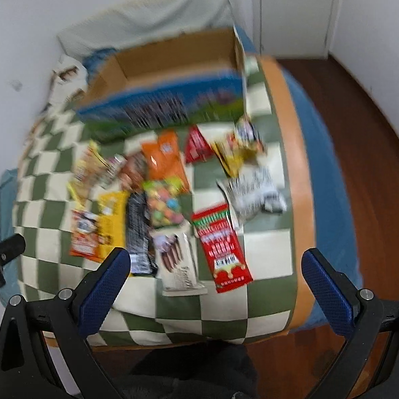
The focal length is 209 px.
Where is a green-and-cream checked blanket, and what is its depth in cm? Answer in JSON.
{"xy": [264, 251], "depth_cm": 30.7}
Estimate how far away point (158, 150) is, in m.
0.363
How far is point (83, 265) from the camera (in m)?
0.333
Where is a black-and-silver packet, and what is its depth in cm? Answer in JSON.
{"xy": [138, 230], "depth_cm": 33.1}
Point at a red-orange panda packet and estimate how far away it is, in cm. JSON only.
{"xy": [83, 233], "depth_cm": 32.8}
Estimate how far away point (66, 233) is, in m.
0.361
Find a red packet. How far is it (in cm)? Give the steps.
Location: (221, 247)
Endpoints: (204, 253), (239, 242)
Size in the image = √((239 − 204)² + (253 − 242)²) = 37 px
Actual size ≈ 5.6 cm
Depth = focal length × actual size ÷ size in the image = 209 × 5.6 ÷ 37 = 31.6 cm
